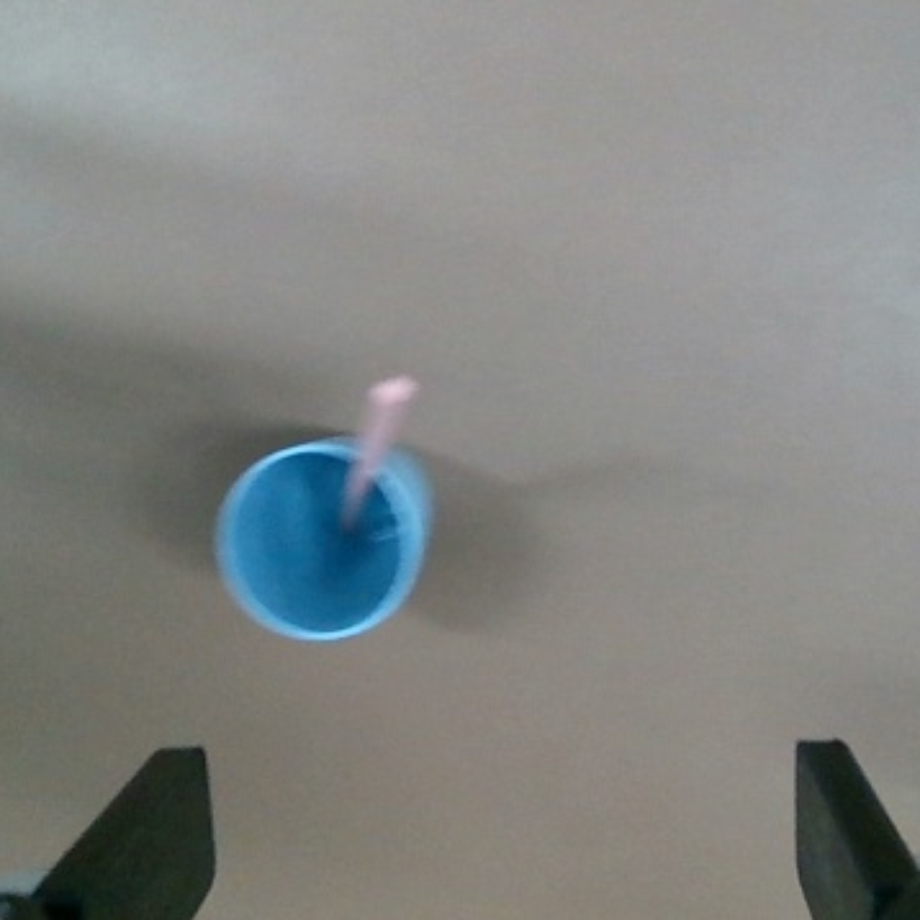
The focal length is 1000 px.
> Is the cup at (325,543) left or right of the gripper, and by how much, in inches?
4.1 in left
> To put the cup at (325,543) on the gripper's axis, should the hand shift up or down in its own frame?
down
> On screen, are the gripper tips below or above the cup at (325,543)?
below
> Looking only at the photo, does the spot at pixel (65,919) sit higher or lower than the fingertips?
lower
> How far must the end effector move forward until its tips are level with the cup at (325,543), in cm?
about 31.2 cm
